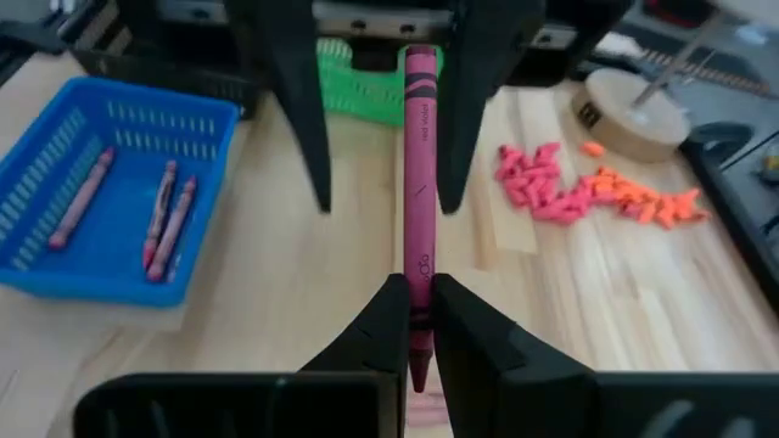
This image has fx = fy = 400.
How much length does the magenta crayon have in cm? Just the number.
8.7
Distance of the bench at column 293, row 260 relative to the magenta crayon at column 420, row 196 in cm? Just the number.
21.5
